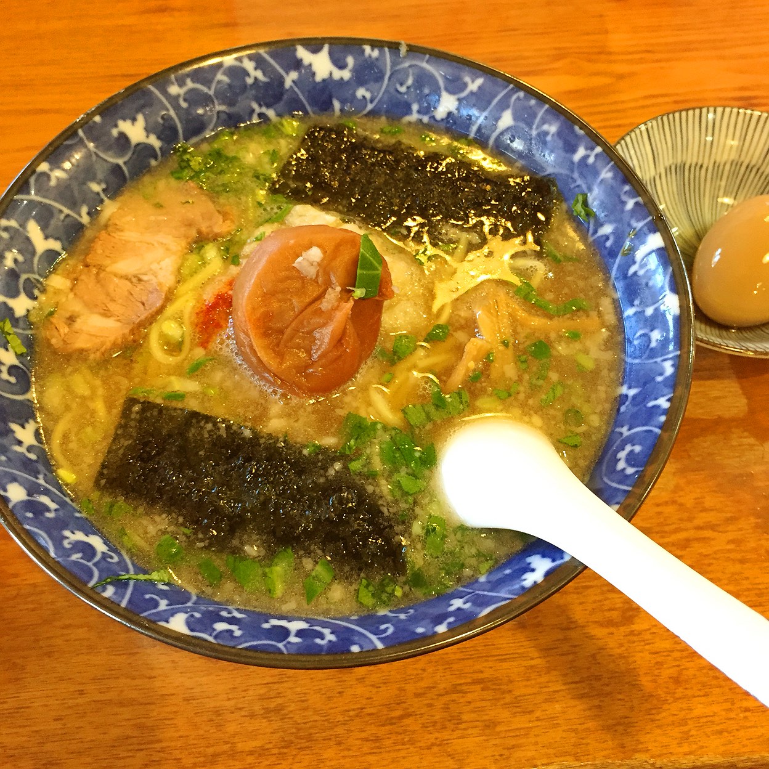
> How wide is the sheet of nori seaweed at (248,487) where the fingers would close on it?
around 3.6 cm
> depth from camera for the sliced chashu pork at (132,267)
around 27.9 cm
> longest dimension the sheet of nori seaweed at (248,487)
around 9.1 cm
> Find the distance between the sliced chashu pork at (132,267) and the sheet of nori seaweed at (248,487).
around 8.4 cm
> For this image, determine the depth of the sheet of nori seaweed at (248,487).
around 25.4 cm
